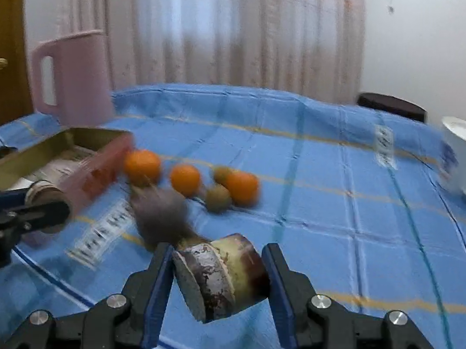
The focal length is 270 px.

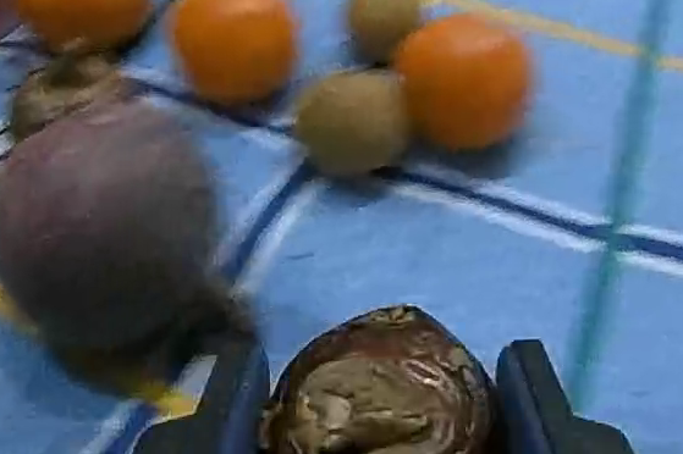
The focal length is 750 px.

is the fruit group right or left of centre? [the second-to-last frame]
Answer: left
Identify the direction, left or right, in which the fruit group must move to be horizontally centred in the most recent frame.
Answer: left
